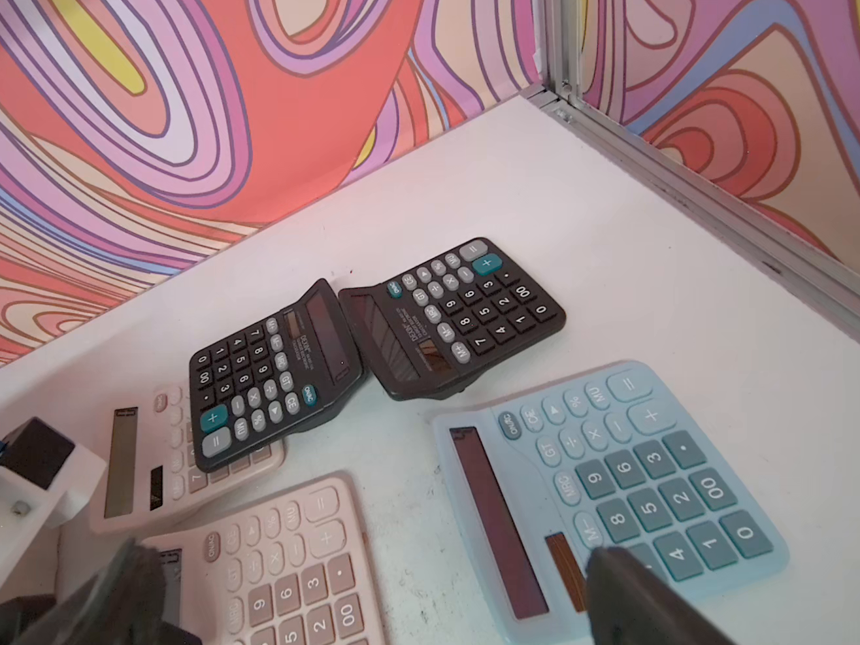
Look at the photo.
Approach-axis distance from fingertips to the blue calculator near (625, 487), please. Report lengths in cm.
11.6 centimetres
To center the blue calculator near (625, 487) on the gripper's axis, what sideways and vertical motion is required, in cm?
13.2 centimetres to the right, 9.5 centimetres down
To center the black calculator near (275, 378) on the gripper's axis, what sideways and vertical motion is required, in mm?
92 millimetres to the left, 116 millimetres down
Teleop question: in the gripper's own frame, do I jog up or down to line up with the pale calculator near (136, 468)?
down
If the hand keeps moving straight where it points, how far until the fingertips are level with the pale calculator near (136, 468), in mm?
211 millimetres
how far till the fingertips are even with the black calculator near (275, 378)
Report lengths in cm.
24.6 centimetres
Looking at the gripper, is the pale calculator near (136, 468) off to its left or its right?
left
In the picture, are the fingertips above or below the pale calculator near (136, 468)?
below
